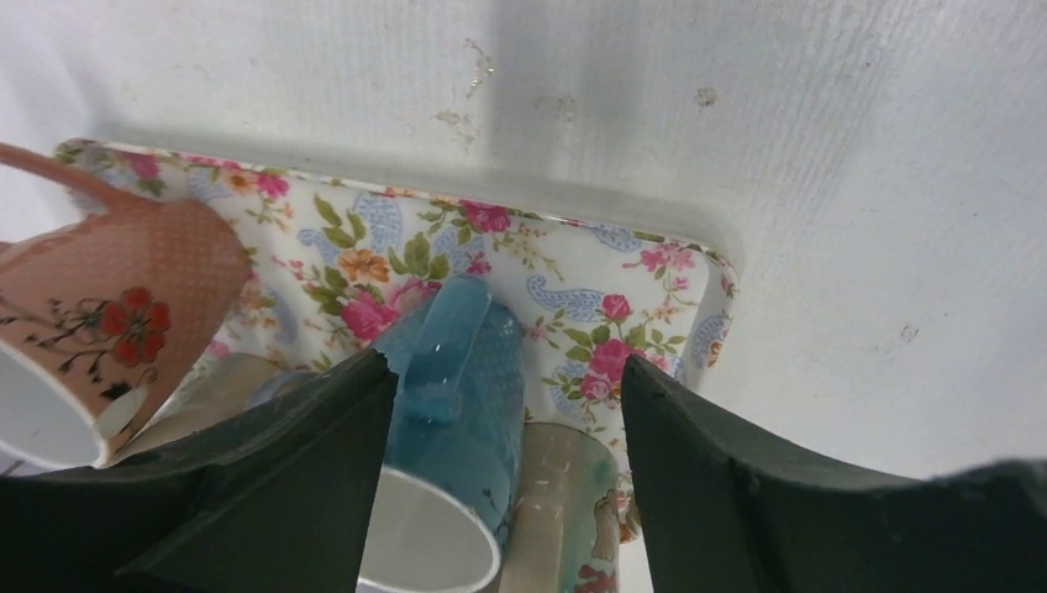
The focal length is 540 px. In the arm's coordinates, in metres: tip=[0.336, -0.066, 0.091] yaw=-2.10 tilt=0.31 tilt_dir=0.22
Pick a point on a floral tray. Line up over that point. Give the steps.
Floral tray: pixel (613, 290)
Spot straight below the gripper: (553, 222)
Offset right in the picture ≈ 0.027 m
Offset up in the picture ≈ -0.029 m
Picture right, in the arm's axes = (cos(yaw), sin(yaw)) = (cos(-2.10), sin(-2.10)) = (-0.505, -0.863)
Picture up, in the arm's axes = (-sin(yaw), cos(yaw)) = (0.863, -0.505)
Move = offset right * picture right + offset up * picture up = 0.027 * (-0.505, -0.863) + (-0.029) * (0.863, -0.505) = (-0.039, -0.009) m
Target = tip + move = (0.336, -0.066) + (-0.039, -0.009) = (0.297, -0.075) m
Distance to move = sqrt((-0.039)^2 + (-0.009)^2) = 0.040 m
Already lined up (within 0.02 m)? 0.040 >= 0.02, so no
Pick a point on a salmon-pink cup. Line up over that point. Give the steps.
Salmon-pink cup: pixel (121, 284)
Spot straight below the gripper: (553, 222)
Offset right in the picture ≈ -0.147 m
Offset up in the picture ≈ -0.007 m
Picture right, in the arm's axes = (cos(yaw), sin(yaw)) = (cos(-2.10), sin(-2.10)) = (-0.505, -0.863)
Picture up, in the arm's axes = (-sin(yaw), cos(yaw)) = (0.863, -0.505)
Move = offset right * picture right + offset up * picture up = -0.147 * (-0.505, -0.863) + (-0.007) * (0.863, -0.505) = (0.068, 0.130) m
Target = tip + move = (0.336, -0.066) + (0.068, 0.130) = (0.404, 0.064) m
Distance to move = sqrt(0.068^2 + 0.130^2) = 0.147 m
Already lined up (within 0.02 m)? 0.147 >= 0.02, so no
